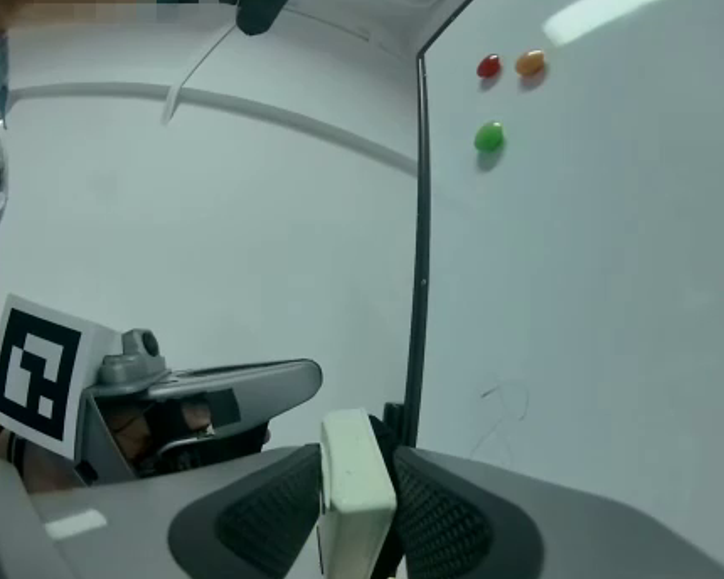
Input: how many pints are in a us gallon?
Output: there are 8 pints in a us gallon.
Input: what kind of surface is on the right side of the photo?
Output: it's a smooth, shiny white board with a dark edge.
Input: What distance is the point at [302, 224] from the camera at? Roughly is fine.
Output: 895 millimetres
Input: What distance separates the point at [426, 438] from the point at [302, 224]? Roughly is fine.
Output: 839 millimetres
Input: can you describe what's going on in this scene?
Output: a gripper is holding a pale, blocky object near the dark edge of a shiny white board. a few small, colorful oval pieces are on the board, and there are some faint marks on it too. off to the left there's another grey device with a black and white square marker on it, in front of a plain white background.
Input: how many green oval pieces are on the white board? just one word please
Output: one
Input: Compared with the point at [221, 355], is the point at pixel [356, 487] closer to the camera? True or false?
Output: true
